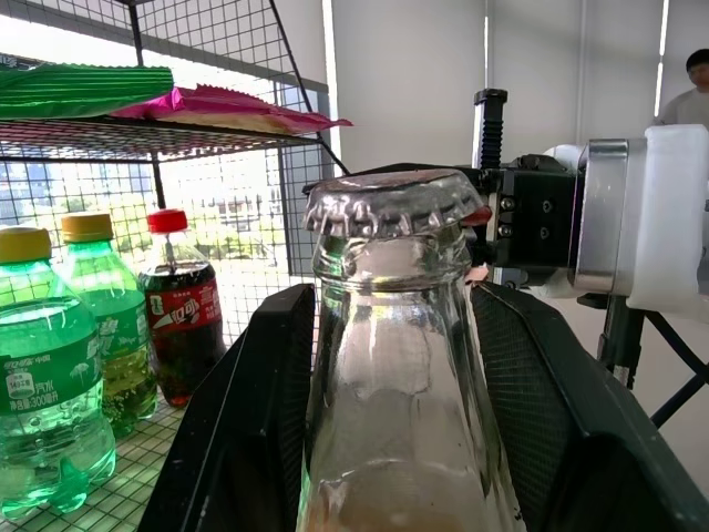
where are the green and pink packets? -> on the upper wire shelf
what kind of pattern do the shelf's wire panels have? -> a square grid
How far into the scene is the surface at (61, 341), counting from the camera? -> 23.2 cm
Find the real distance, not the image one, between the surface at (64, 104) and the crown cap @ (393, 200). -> 13.0 cm
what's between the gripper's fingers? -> a clear glass bottle
